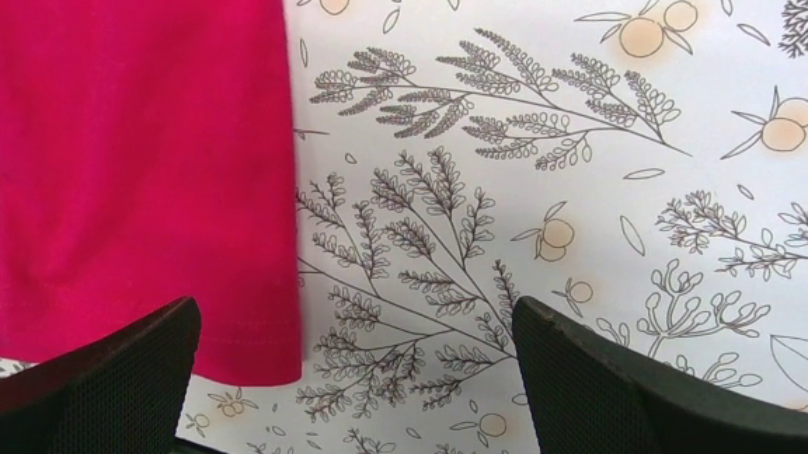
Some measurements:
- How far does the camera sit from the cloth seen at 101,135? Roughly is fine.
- 0.18m
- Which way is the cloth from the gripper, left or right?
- left
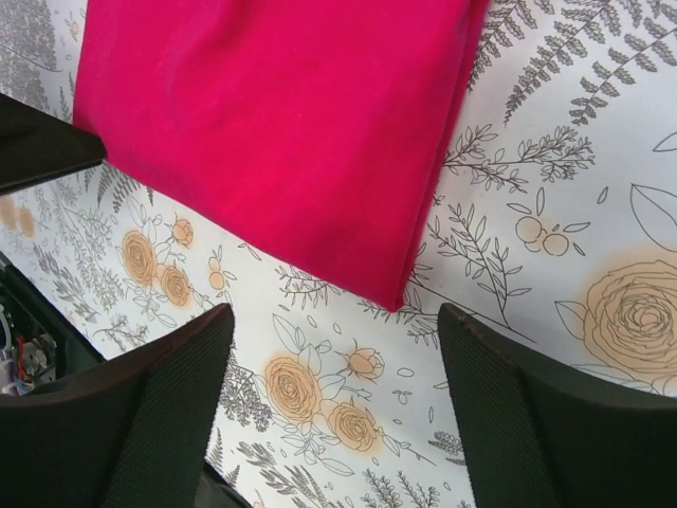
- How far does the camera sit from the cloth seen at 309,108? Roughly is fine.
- 0.17m
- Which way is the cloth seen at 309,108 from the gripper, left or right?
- left
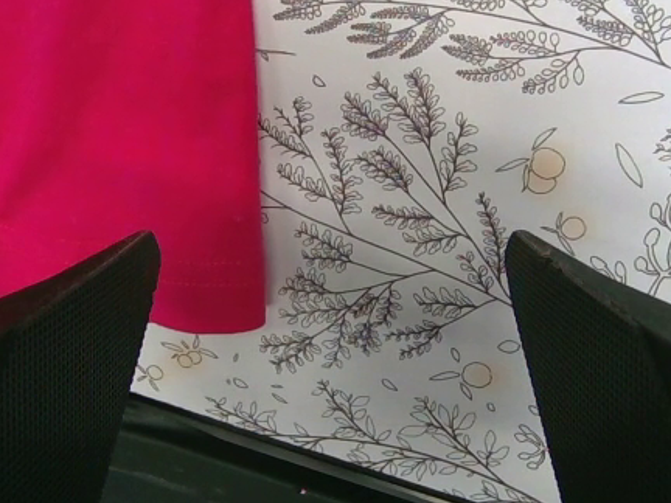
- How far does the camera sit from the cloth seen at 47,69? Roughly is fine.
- 0.18m
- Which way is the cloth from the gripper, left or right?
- left
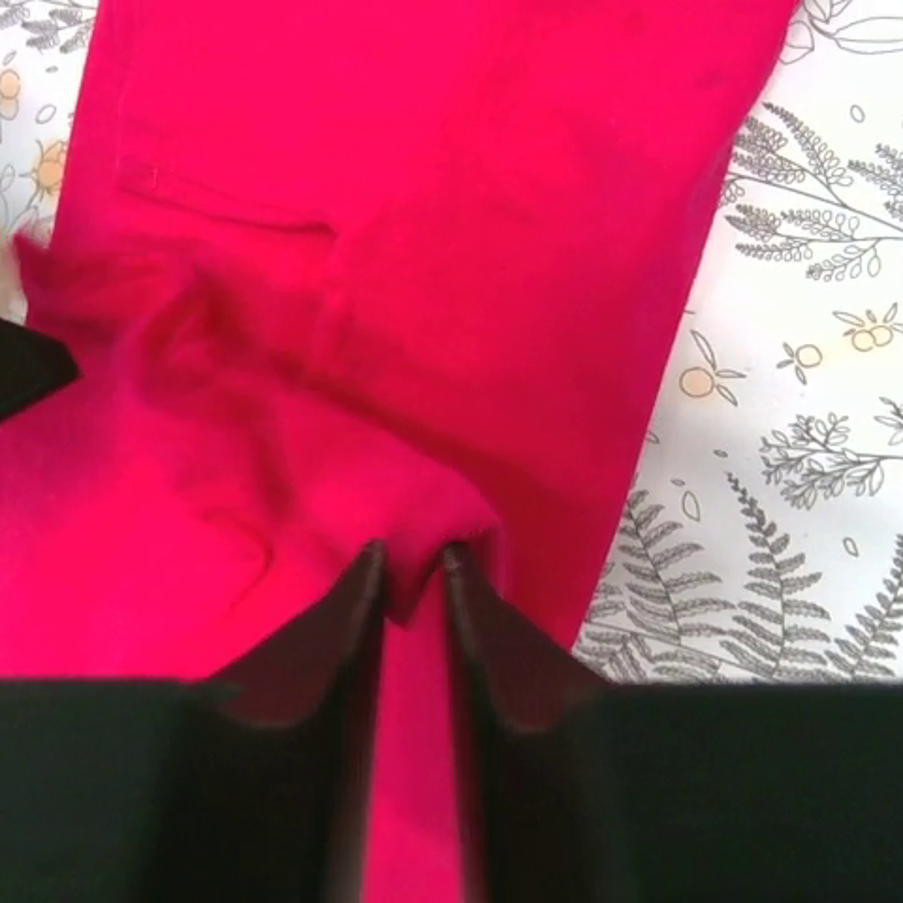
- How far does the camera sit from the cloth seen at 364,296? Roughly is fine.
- 0.21m
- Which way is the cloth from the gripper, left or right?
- left
